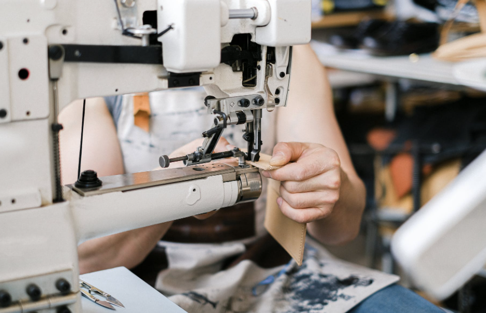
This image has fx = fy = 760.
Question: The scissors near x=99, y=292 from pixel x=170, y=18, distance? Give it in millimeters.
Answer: 338 millimeters

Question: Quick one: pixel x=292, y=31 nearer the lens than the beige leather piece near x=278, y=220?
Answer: yes

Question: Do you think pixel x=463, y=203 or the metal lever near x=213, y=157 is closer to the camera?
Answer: pixel x=463, y=203

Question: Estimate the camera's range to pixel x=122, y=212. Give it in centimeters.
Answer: 86.3 centimeters

